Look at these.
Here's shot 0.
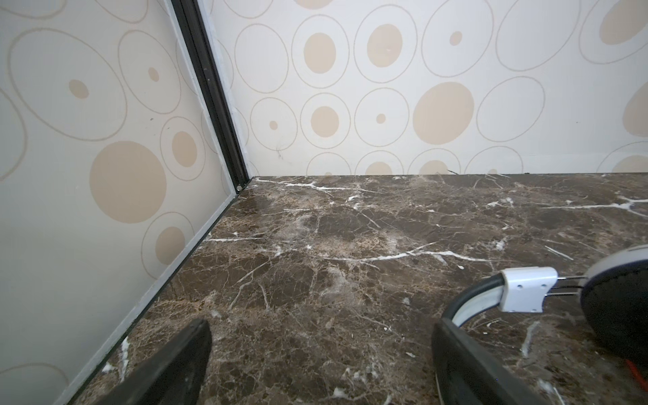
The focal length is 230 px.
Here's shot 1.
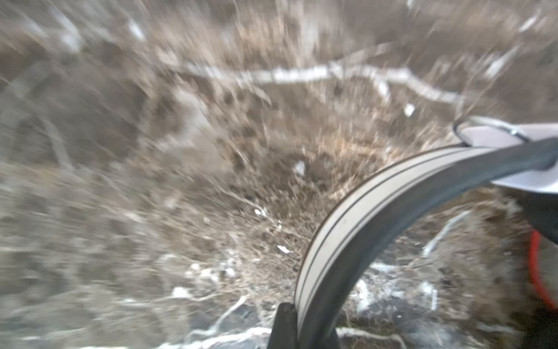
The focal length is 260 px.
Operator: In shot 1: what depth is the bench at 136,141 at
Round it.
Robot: 17 centimeters
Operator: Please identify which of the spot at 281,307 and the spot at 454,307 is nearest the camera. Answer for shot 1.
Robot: the spot at 281,307
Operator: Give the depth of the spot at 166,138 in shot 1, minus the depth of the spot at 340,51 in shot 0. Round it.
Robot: -22 centimeters
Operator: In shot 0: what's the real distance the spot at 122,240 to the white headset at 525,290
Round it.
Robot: 44 centimeters
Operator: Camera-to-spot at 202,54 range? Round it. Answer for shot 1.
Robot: 18 centimeters
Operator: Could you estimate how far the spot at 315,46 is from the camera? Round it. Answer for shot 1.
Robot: 17 centimeters
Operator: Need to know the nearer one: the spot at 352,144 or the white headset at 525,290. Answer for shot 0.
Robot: the white headset at 525,290
